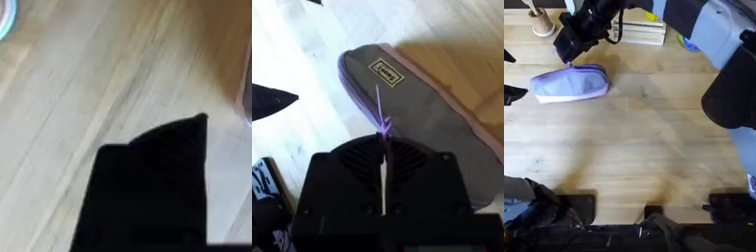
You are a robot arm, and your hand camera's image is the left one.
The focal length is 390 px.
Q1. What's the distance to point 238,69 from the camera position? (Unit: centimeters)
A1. 31.9 cm.

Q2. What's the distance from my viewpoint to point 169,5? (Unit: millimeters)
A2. 341 mm.

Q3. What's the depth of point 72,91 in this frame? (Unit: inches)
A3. 14.2 in.

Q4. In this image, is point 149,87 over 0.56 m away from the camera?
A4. No.

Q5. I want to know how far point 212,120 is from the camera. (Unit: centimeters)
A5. 32.2 cm.

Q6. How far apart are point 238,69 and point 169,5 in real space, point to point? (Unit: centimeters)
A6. 8.4 cm.

